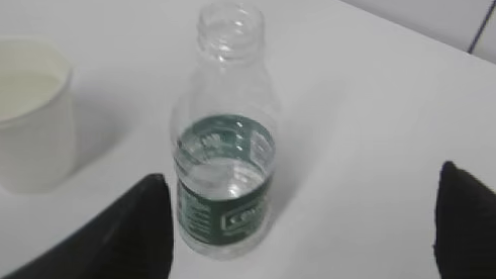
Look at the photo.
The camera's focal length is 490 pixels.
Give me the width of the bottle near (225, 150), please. ~5.5 centimeters
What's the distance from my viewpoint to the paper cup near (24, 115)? ~28.2 centimeters
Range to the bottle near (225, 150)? ~25.7 centimeters
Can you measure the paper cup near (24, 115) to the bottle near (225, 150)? ~12.1 centimeters
